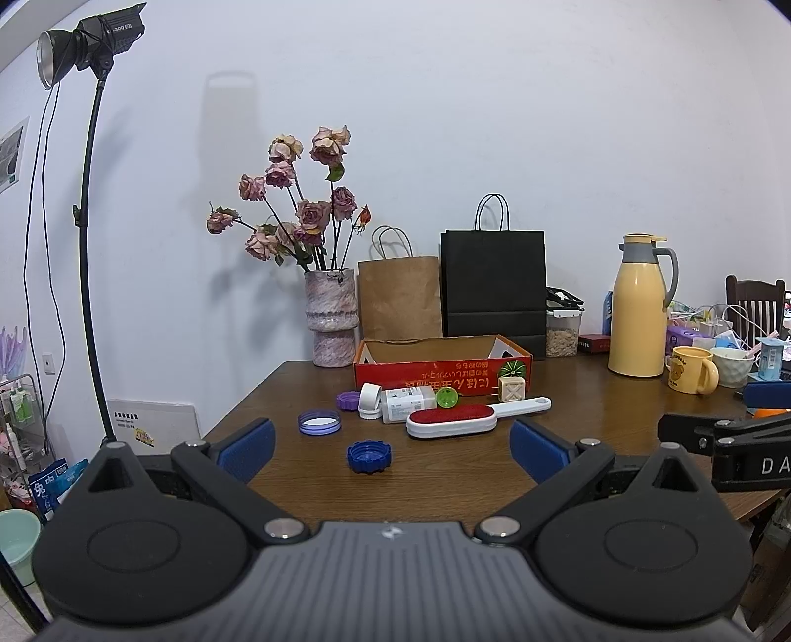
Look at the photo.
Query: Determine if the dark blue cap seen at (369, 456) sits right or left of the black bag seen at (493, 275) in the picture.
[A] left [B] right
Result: A
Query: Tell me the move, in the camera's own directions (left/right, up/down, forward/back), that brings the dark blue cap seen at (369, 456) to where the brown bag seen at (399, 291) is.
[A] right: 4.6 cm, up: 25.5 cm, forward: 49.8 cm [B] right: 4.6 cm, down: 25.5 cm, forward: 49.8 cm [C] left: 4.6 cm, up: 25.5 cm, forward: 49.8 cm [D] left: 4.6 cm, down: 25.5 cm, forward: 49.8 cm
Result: A
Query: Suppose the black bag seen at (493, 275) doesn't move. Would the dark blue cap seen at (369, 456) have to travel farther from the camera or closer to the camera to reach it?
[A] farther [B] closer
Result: A
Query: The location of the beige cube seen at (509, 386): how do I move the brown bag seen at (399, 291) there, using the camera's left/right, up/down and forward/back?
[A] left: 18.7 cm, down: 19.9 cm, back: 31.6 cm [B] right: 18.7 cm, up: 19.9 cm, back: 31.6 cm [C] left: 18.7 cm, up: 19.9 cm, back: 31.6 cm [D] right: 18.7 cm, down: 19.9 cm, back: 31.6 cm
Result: D
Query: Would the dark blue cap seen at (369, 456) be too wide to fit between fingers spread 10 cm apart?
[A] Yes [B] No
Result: B
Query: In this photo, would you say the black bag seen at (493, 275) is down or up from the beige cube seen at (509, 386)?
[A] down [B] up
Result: B
